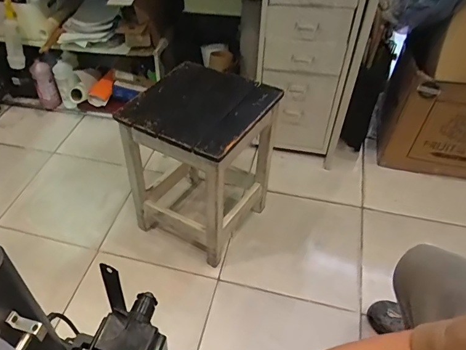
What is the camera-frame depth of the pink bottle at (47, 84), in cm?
177.1
